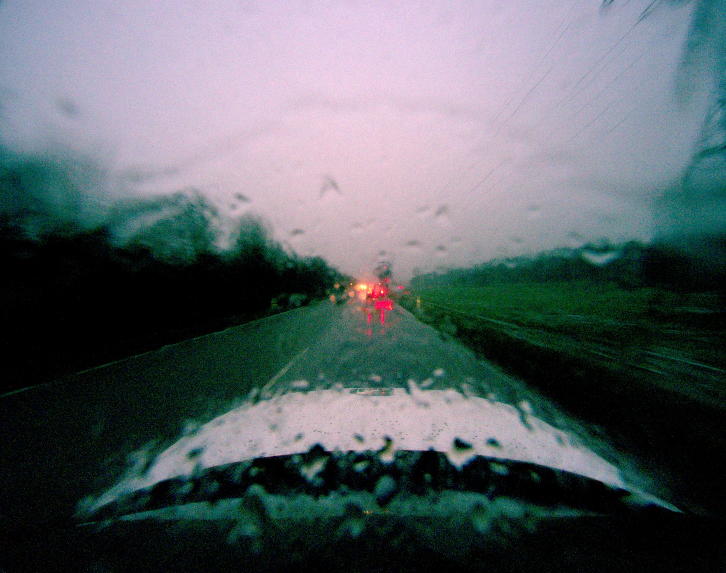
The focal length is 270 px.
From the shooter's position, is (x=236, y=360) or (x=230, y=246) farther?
(x=230, y=246)

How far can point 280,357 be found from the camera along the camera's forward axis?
6065mm

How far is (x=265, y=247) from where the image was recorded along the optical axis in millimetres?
23606

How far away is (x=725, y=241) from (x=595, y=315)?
7.85 metres

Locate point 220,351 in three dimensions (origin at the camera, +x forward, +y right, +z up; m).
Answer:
(6.62, -3.59, -1.61)

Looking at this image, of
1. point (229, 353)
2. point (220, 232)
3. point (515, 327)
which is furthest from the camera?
point (220, 232)

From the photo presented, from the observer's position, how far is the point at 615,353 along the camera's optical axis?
9.22m

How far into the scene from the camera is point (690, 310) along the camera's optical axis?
2375cm

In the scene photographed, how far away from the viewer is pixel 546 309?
91.0 feet

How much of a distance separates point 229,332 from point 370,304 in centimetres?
1418

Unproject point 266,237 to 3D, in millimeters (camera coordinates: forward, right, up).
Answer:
(22976, -8588, 3953)

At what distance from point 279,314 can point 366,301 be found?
333 inches

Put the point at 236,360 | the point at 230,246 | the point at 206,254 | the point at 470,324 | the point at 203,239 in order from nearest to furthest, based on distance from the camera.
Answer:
the point at 236,360, the point at 470,324, the point at 206,254, the point at 230,246, the point at 203,239

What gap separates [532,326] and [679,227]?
13.9m

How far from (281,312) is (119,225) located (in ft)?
28.3

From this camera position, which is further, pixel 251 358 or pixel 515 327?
pixel 515 327

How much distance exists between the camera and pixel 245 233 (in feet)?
71.6

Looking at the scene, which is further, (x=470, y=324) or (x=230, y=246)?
(x=230, y=246)

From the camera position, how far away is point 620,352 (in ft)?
31.1

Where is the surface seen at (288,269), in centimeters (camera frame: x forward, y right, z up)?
(3406, -996, 187)

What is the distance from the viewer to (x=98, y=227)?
10.8m

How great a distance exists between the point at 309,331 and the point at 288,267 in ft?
84.7

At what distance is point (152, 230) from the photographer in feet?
39.8
